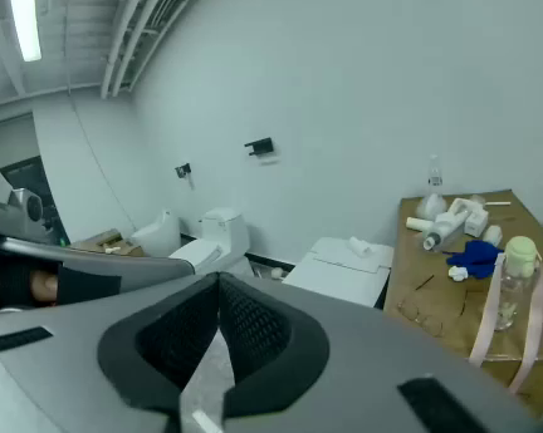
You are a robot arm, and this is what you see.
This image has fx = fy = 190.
The surface at (72,167) has a depth from the camera of 1.62 m.
Depth-wise, of the surface at (243,186) and the surface at (346,183), the nearer is the surface at (346,183).
Relative to the camera, the surface at (92,74) is deeper than the surface at (269,94) by 0.33 m.
The surface at (84,65) sits 1.19 m from the camera.
The camera's distance to the surface at (262,266) comes out to 1.81 m.
